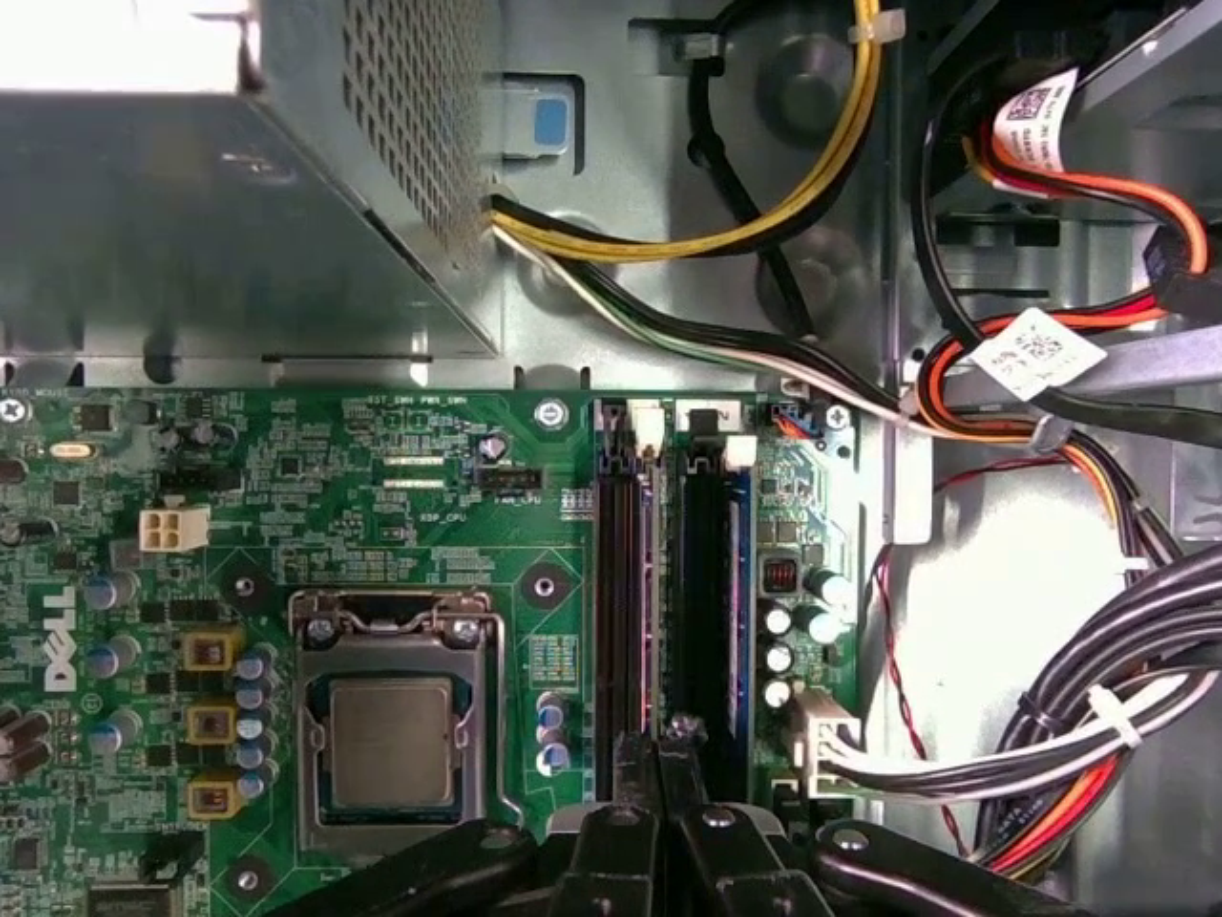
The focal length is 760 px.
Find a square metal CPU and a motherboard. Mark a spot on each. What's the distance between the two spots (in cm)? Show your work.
Square metal CPU: pixel (392, 726), depth: about 18.5 cm
Motherboard: pixel (319, 629), depth: about 18.7 cm
Offset across the image: about 3.0 cm
Depth offset = 18.7 - 18.5 = 0.2 cm
Straight-line distance = sqrt(offset across the image^2 + depth offset^2) = sqrt(3.0^2 + 0.2^2) = 3.0 cm
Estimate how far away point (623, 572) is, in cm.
18.8
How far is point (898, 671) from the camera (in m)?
0.206
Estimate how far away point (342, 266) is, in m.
0.097
